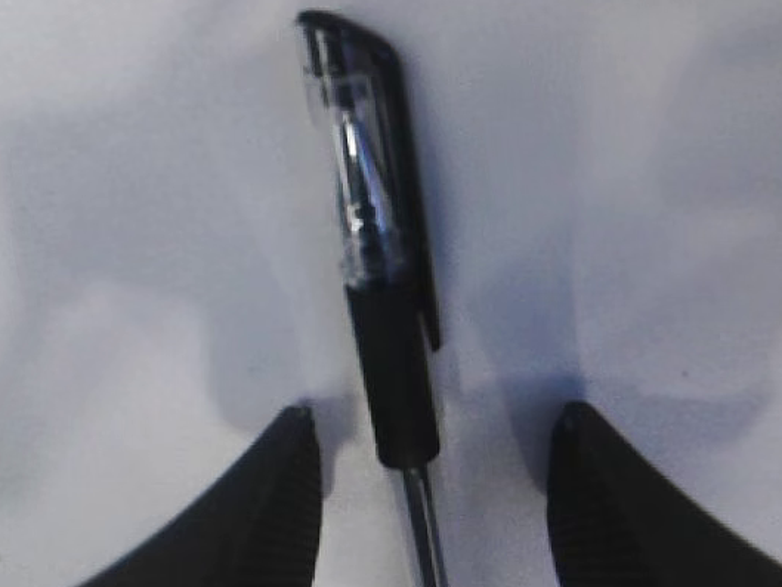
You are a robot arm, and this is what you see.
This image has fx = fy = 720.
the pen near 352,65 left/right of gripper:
Left.
